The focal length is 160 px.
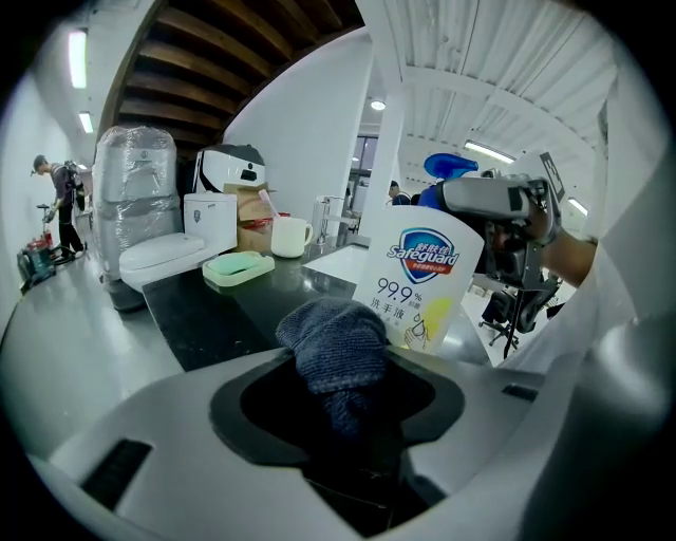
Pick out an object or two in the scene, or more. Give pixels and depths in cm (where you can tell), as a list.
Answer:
- toilet (158, 254)
- printed label (421, 273): 11.0 cm
- bunched cloth (335, 342)

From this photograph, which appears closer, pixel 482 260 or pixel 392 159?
pixel 482 260

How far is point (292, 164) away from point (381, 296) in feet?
4.858

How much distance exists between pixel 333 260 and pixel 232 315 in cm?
31.4

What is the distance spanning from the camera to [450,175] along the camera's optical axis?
0.373 ft

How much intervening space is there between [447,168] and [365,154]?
6.334 m

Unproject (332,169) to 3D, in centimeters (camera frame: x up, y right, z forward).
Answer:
(77.8, -4.9, 112.3)

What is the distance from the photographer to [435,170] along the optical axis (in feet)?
0.391

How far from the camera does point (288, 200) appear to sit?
4.262ft

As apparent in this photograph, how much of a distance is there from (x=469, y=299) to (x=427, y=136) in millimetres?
3304

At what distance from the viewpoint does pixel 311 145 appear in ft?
3.618

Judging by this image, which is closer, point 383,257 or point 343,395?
point 343,395

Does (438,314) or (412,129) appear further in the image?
(412,129)

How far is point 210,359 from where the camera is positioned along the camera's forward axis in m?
0.109

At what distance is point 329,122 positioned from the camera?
1002 mm

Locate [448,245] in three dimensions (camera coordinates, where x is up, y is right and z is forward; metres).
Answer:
(0.017, 0.079, 0.101)

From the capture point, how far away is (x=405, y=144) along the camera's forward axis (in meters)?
2.932

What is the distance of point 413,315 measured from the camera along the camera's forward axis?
11.5cm
